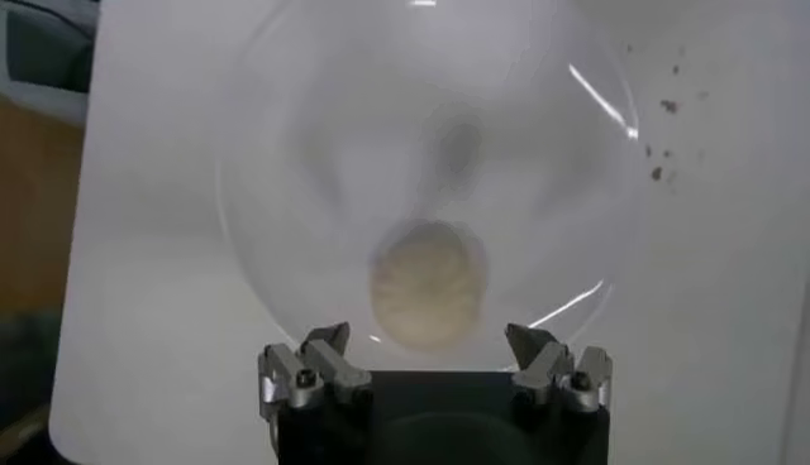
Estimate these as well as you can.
How wide should I open the fingers to get around the bun at (428, 284)? No need to be exact.
3 inches
